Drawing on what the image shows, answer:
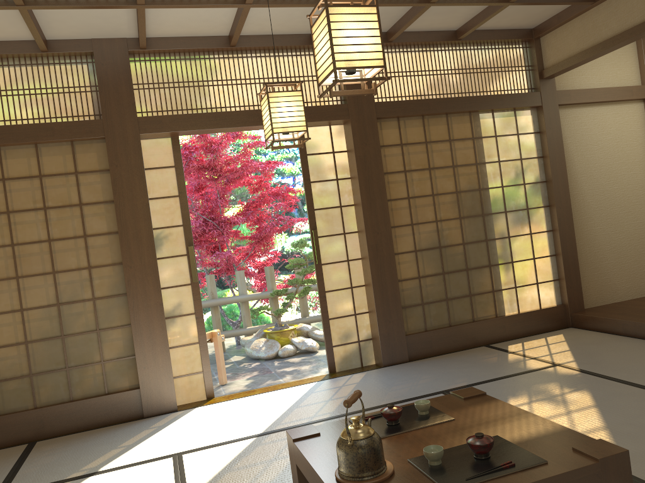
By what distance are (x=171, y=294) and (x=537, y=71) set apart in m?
4.10

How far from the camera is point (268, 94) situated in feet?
10.7

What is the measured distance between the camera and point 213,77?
15.4 feet

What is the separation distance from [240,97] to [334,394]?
101 inches

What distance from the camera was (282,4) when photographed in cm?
397

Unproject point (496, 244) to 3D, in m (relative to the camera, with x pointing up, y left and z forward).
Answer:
(-0.03, -1.69, 5.45)

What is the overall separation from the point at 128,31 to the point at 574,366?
167 inches

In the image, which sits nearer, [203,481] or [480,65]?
[203,481]

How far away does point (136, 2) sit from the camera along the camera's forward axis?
3.64m

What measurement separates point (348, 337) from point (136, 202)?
219cm

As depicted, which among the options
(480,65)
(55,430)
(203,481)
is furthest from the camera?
(480,65)

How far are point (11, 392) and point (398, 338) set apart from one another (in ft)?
10.3

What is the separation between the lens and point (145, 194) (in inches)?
174

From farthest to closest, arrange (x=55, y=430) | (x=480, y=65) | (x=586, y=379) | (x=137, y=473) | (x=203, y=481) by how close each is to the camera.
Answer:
(x=480, y=65)
(x=55, y=430)
(x=586, y=379)
(x=137, y=473)
(x=203, y=481)

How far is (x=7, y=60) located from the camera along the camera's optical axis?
4.25 metres

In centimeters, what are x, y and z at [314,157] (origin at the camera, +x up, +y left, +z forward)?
(76, 7, 505)

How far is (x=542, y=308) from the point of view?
5548mm

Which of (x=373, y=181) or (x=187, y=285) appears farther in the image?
(x=373, y=181)

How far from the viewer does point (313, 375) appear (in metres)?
5.45

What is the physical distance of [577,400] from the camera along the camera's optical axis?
11.4 feet

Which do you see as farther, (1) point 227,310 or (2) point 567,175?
(1) point 227,310

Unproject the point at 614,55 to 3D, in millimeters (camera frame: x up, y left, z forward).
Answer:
(1969, -3089, 5910)

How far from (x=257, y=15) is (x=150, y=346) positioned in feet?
8.92
